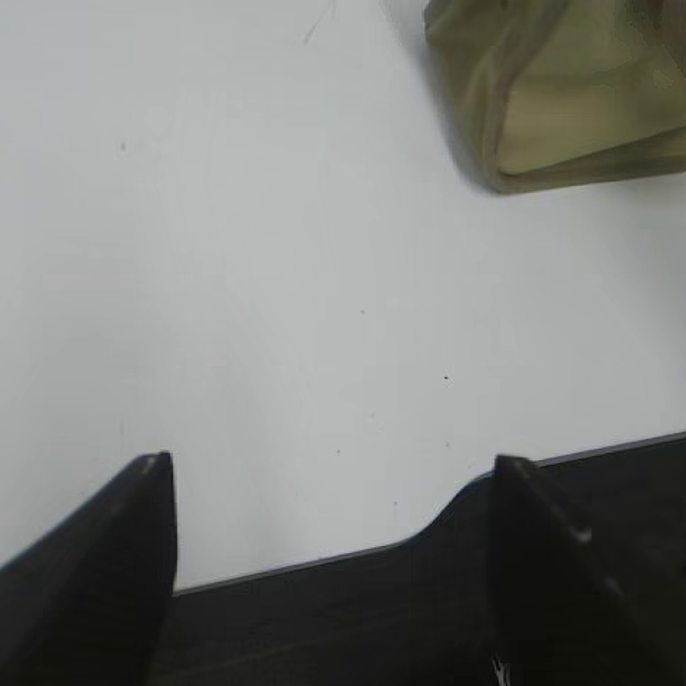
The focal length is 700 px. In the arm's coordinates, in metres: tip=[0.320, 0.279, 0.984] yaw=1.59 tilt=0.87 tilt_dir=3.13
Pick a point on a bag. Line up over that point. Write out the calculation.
Bag: at (589, 115)
Spot straight below the gripper: (304, 627)
Error right in the picture ≈ 0.146 m
Error up in the picture ≈ 0.252 m
Picture right, in the arm's axes = (cos(yaw), sin(yaw)) = (cos(1.59), sin(1.59)) = (-0.019, 1.000)
Picture up, in the arm's axes = (-sin(yaw), cos(yaw)) = (-1.000, -0.019)
Move = error right × picture right + error up × picture up = 0.146 × (-0.019, 1.000) + 0.252 × (-1.000, -0.019) = (-0.255, 0.141) m
Goal = tip + move = (0.320, 0.279) + (-0.255, 0.141) = (0.065, 0.420) m
Length of the move = √((-0.255)² + 0.141²) = 0.291 m
Already lined up (within 0.02 m)? 0.291 ≥ 0.02, so no
